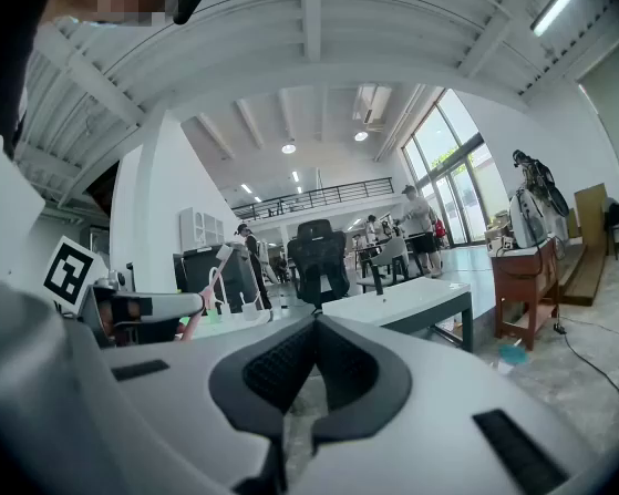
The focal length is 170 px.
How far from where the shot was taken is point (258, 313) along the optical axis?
978 millimetres

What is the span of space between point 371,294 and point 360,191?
612.7cm

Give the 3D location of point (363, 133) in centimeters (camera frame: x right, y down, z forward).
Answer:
(190.0, -404.1, 495.8)

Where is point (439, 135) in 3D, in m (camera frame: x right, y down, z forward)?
(3.780, -3.231, 3.445)

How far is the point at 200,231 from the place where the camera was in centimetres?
245.0

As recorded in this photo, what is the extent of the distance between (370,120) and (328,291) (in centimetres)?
544.9

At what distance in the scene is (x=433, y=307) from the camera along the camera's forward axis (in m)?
0.598

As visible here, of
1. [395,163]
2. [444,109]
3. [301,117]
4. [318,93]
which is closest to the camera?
[444,109]

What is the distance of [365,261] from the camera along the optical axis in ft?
5.787

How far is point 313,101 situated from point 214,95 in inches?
187.83

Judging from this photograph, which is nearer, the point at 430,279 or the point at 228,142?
the point at 430,279

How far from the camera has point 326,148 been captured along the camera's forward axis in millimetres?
6135

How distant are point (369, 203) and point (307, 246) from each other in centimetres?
554.0

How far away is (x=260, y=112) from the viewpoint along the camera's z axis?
4.550 m

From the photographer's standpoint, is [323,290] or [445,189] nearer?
[323,290]

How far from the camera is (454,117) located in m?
2.672

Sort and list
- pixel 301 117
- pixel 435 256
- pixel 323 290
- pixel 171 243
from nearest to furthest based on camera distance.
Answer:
pixel 323 290
pixel 171 243
pixel 435 256
pixel 301 117

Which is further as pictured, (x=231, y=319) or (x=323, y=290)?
(x=323, y=290)

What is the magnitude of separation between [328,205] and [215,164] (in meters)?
4.929

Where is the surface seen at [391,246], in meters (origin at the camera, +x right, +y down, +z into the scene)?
(0.855, -0.003, 1.628)

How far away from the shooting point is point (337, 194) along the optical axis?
20.838 feet

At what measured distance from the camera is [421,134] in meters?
4.080

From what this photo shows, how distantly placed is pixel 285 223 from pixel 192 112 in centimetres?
512.2
